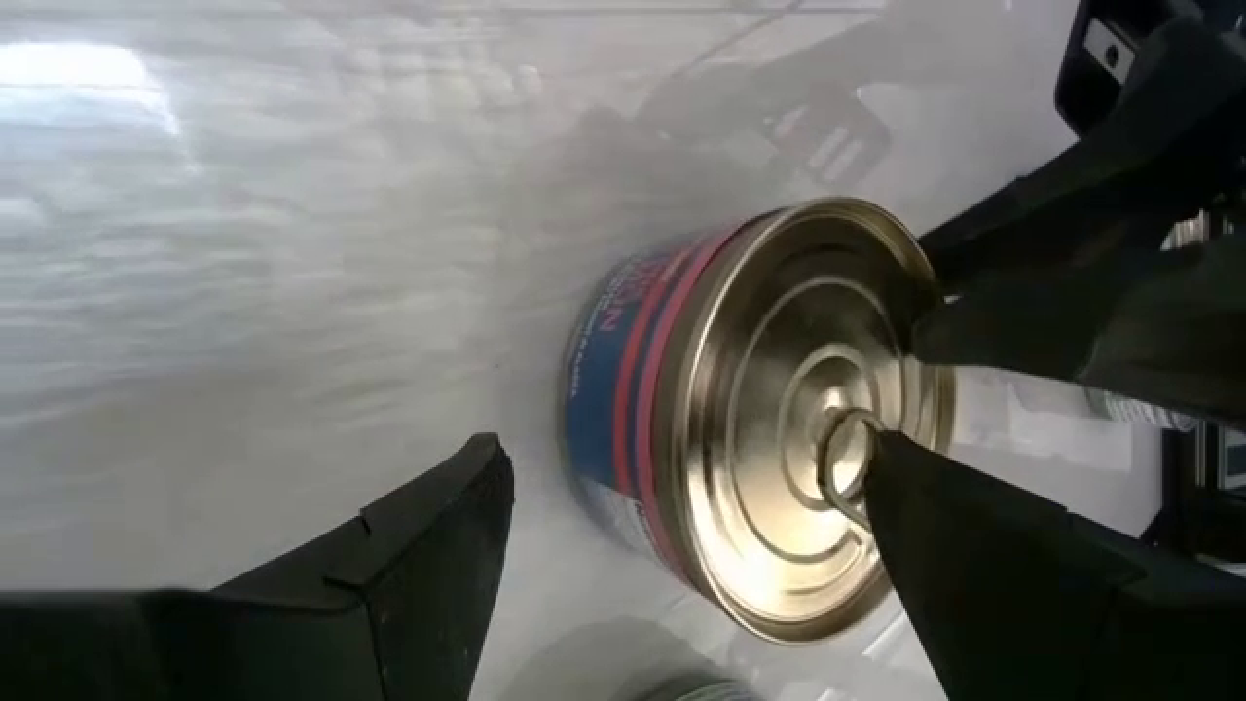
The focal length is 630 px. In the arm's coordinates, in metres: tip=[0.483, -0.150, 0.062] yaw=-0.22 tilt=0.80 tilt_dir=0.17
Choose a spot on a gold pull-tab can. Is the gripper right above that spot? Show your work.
Gold pull-tab can: at (760, 419)
Where the gripper would land: (683, 465)
Error right in the picture ≈ 0.017 m
Error up in the picture ≈ 0.007 m
Picture right, in the arm's axes = (cos(yaw), sin(yaw)) = (cos(-0.22), sin(-0.22)) = (0.976, -0.218)
Picture up, in the arm's axes = (-sin(yaw), cos(yaw)) = (0.218, 0.976)
Move = error right * picture right + error up * picture up = 0.017 * (0.976, -0.218) + 0.007 * (0.218, 0.976) = (0.018, 0.003) m
New position = tip + move = (0.483, -0.150) + (0.018, 0.003) = (0.501, -0.147) m
Length of the move = sqrt(0.018^2 + 0.003^2) = 0.018 m
Lined up (within 0.02 m)? 0.018 < 0.02, so yes
